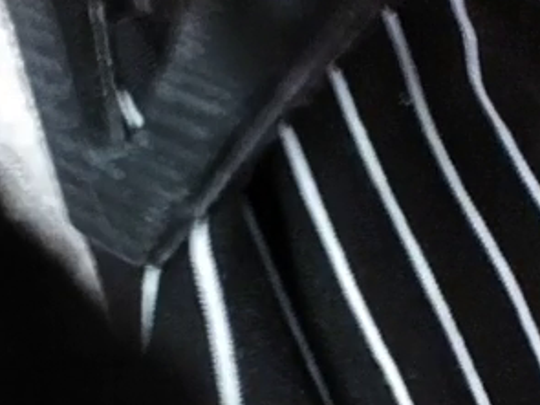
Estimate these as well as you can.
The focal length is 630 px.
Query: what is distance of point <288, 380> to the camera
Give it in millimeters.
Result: 87mm
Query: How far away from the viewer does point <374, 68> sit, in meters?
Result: 0.098m
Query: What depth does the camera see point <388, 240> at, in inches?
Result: 3.7in
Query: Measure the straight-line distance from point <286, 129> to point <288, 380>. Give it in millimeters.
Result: 38mm
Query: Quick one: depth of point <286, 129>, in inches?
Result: 3.8in
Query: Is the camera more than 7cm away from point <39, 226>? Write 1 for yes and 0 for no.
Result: 1
